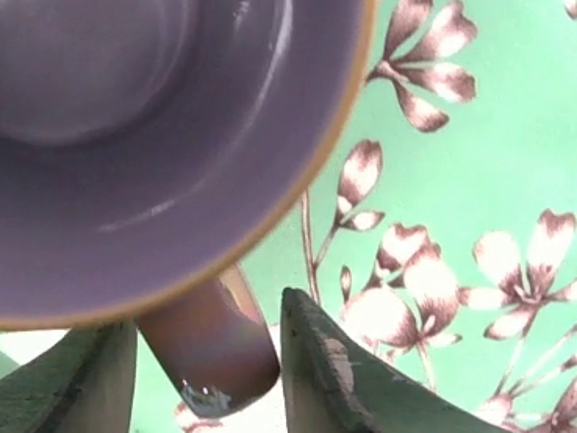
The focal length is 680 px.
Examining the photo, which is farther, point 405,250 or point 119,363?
point 405,250

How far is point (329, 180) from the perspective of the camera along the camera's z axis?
0.218m

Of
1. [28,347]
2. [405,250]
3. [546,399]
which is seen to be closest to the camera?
[28,347]

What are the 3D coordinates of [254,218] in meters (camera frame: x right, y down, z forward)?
(-0.005, 0.000, 0.091)

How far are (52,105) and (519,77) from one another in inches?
6.39

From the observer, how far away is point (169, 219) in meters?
0.094

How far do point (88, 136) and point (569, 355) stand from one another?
0.713ft

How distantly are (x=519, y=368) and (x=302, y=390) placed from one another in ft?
0.586

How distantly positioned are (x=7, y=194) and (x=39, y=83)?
1.03 inches

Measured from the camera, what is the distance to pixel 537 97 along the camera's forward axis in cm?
23.2

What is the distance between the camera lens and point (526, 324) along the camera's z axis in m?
0.258

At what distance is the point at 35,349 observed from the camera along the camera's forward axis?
0.206 meters

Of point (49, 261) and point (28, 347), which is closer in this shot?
point (49, 261)

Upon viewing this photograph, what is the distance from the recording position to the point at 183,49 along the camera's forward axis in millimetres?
116

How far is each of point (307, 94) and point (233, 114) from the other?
0.015 m

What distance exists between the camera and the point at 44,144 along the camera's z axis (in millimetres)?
119

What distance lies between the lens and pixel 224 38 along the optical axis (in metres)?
0.107

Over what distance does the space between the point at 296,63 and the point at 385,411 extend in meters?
0.046

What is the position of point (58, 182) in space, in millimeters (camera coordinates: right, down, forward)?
(-38, -6, 107)

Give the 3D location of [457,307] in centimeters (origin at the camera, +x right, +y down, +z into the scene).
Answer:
(5.9, 3.2, 24.7)

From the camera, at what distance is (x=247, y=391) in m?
0.130

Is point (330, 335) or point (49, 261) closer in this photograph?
point (49, 261)

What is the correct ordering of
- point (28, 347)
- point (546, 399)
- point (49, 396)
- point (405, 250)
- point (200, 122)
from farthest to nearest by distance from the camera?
point (546, 399) → point (405, 250) → point (28, 347) → point (200, 122) → point (49, 396)
